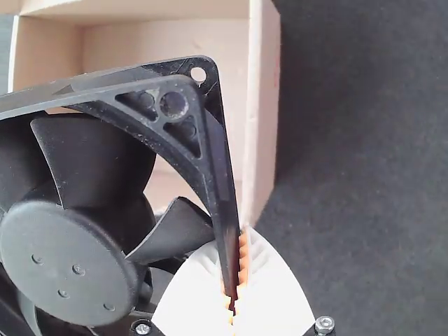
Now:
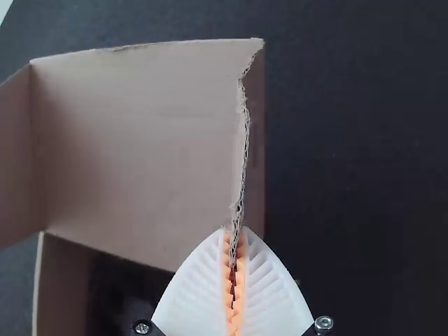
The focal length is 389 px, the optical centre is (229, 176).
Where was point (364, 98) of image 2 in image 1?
out of view
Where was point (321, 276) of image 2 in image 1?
[305, 15]
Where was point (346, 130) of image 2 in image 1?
out of view
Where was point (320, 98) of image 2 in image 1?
out of view
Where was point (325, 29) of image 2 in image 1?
out of view
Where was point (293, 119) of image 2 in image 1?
out of view
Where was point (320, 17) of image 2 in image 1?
out of view
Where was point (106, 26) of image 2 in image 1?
out of view
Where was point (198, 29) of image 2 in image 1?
out of view
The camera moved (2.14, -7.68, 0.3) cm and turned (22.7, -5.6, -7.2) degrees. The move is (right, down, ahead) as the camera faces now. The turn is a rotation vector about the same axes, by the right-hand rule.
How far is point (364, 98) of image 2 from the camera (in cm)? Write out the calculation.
Match in image 1: out of view, so can't triangulate
Depth ≈ 29.0 cm
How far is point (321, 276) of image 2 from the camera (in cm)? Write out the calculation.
Match in image 1: (305, 15)
Lens distortion: too large to triangulate
Depth ≈ 27.1 cm
